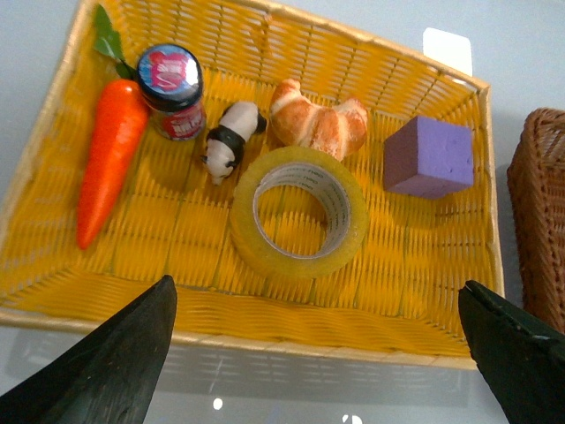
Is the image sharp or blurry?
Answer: Fairly sharp
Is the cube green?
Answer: No, the cube is purple.
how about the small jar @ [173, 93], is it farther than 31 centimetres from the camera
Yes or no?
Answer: no
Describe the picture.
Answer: A yellow basket on a pale surface holds a toy carrot, a small jar, a panda figure, a croissant, a roll of tape and a purple cube, with black gripper fingers in front and part of a brown basket at the right.
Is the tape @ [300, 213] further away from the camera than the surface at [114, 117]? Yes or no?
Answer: yes
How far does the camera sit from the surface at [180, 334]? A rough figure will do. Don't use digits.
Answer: twenty-three centimetres
